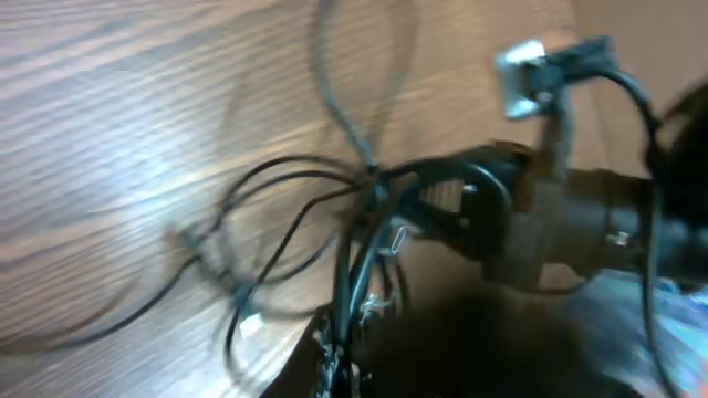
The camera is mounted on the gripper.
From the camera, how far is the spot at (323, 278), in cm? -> 34.7 centimetres from the camera.
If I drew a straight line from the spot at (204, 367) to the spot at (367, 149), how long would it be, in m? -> ~0.251 metres
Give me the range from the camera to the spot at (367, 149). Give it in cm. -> About 38.6 centimetres from the camera.
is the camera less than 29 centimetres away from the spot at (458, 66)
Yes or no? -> no
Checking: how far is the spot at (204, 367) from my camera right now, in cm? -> 28.2 centimetres from the camera.
